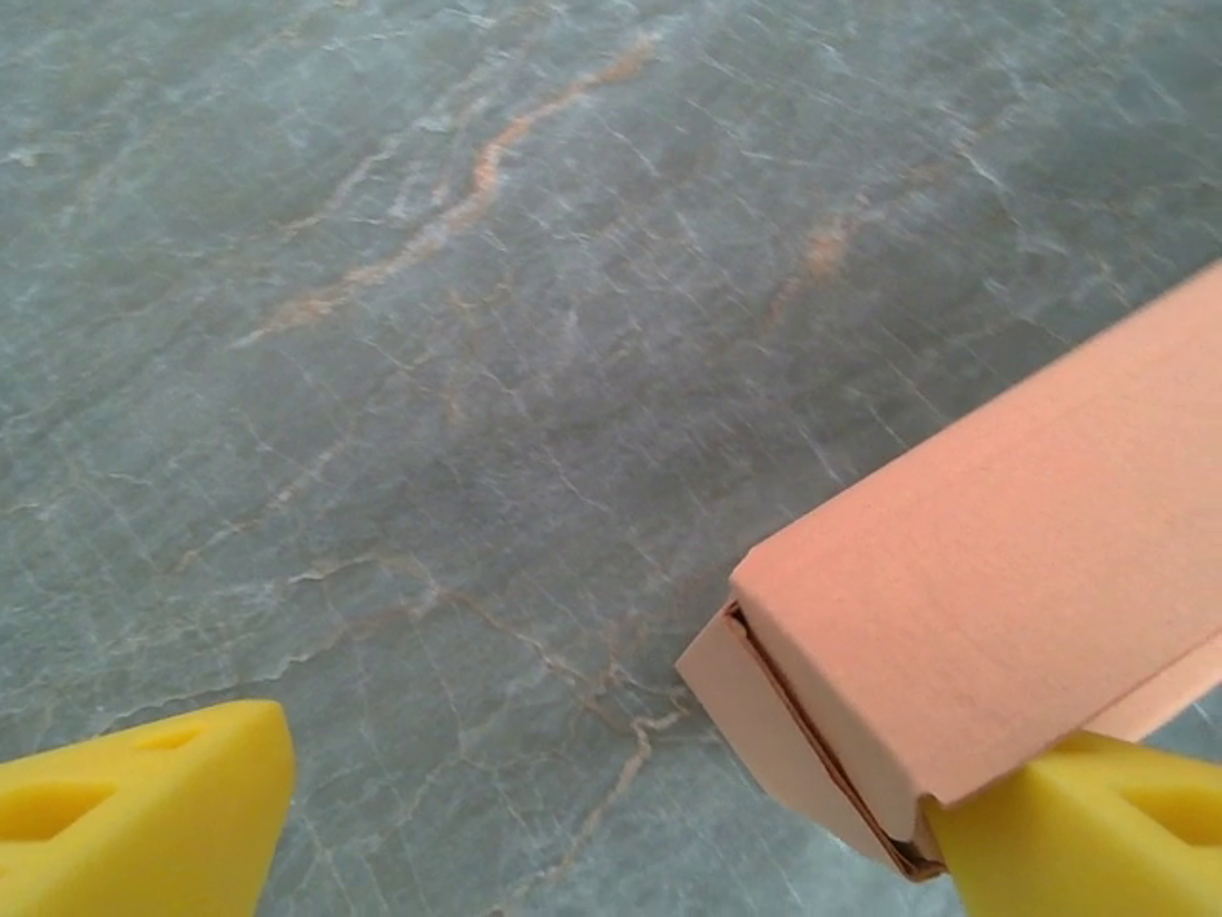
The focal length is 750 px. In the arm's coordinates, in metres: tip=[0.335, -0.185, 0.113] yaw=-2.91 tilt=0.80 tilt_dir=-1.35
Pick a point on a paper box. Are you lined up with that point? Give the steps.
Paper box: pixel (1007, 593)
Where the gripper would land if lowered straight down: (613, 735)
Offset right in the picture ≈ 0.045 m
Offset up in the picture ≈ 0.015 m
Picture right, in the arm's axes = (cos(yaw), sin(yaw)) = (cos(-2.91), sin(-2.91)) = (-0.973, -0.230)
Picture up, in the arm's axes = (-sin(yaw), cos(yaw)) = (0.230, -0.973)
Move = offset right × picture right + offset up × picture up = 0.045 × (-0.973, -0.230) + 0.015 × (0.230, -0.973) = (-0.040, -0.025) m
Target = tip + move = (0.335, -0.185) + (-0.040, -0.025) = (0.295, -0.210) m
Distance to move = √((-0.040)² + (-0.025)²) = 0.047 m
Lined up (within 0.02 m)? 0.047 ≥ 0.02, so no
